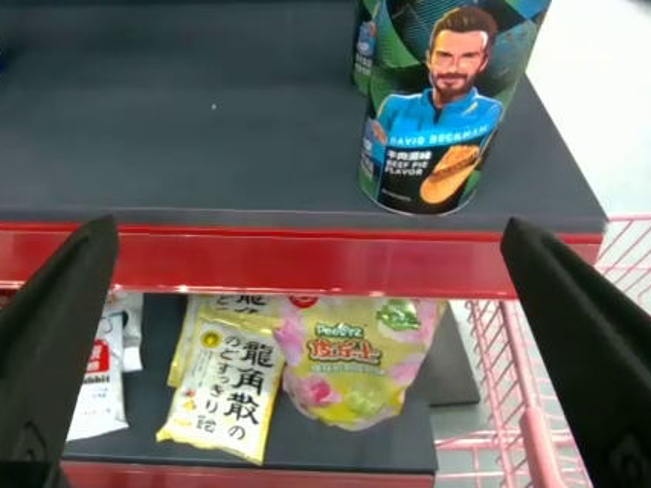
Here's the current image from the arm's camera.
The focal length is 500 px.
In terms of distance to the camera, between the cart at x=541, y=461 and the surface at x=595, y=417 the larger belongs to the cart at x=541, y=461.
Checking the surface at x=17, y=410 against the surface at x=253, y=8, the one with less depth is the surface at x=17, y=410.
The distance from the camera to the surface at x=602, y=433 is 3.8 in.
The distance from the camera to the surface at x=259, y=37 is 17.1 in.
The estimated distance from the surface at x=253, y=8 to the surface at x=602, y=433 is 18.6 in.
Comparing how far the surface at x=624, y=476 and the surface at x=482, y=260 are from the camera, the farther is the surface at x=482, y=260.
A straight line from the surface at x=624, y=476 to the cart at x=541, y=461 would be 14.0 in long.
